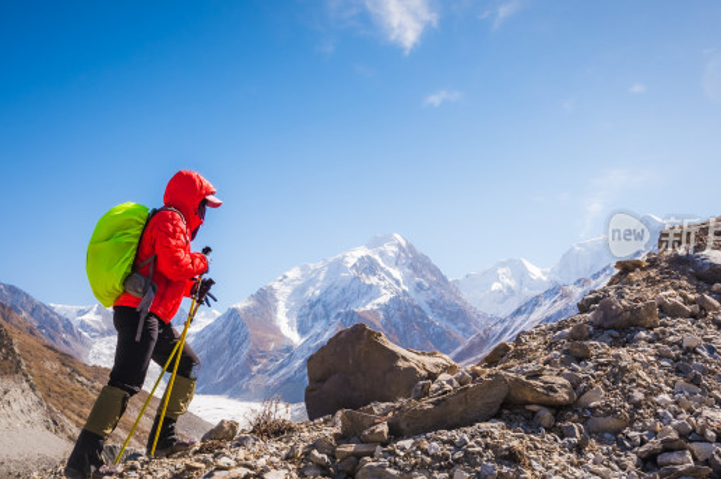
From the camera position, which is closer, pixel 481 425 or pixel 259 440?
pixel 481 425

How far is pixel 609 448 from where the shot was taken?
5.50 metres

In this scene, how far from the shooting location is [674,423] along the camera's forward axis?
5.67 m

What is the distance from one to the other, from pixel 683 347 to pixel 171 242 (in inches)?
279

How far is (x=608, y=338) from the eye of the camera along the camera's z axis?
8.12m

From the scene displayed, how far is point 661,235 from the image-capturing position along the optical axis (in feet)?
42.9

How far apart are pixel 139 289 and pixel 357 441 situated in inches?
124

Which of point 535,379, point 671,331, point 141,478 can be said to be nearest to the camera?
point 141,478

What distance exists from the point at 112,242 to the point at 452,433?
4.53 metres

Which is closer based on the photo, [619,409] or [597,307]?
[619,409]

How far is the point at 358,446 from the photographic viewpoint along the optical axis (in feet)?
18.7

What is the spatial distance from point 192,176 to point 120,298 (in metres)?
1.84

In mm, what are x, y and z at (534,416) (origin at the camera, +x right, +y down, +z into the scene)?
(1978, 2024, 6045)

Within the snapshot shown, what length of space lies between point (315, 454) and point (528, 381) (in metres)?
2.62

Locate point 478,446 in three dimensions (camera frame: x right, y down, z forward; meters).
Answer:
(1.17, 2.06, 5.29)

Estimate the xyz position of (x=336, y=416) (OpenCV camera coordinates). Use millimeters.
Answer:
(-394, 2828, 8434)

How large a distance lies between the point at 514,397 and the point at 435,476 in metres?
1.73

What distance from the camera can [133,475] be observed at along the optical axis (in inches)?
221

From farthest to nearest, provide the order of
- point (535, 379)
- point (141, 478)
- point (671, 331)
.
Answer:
1. point (671, 331)
2. point (535, 379)
3. point (141, 478)

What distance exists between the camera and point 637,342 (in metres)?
7.80

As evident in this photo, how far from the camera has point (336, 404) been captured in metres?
10.7

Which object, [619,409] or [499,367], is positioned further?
[499,367]

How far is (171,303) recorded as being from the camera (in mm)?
6955
